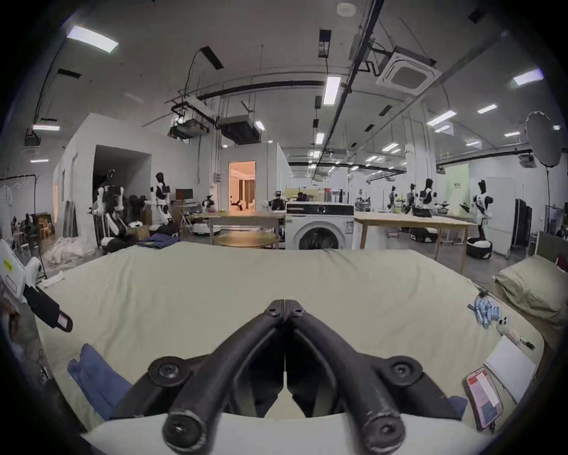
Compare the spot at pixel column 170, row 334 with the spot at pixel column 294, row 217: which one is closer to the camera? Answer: The spot at pixel column 170, row 334.
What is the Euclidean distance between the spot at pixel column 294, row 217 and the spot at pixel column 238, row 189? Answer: 6.09 m.
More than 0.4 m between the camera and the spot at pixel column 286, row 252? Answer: Yes.
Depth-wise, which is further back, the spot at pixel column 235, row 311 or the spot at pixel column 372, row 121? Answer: The spot at pixel column 372, row 121.
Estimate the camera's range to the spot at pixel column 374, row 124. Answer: 7.23 m.
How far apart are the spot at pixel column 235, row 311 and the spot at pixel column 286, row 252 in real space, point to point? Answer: 0.58 m.
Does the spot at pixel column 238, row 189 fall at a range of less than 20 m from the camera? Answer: Yes.
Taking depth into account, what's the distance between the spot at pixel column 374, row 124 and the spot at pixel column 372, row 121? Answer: 0.40 m.
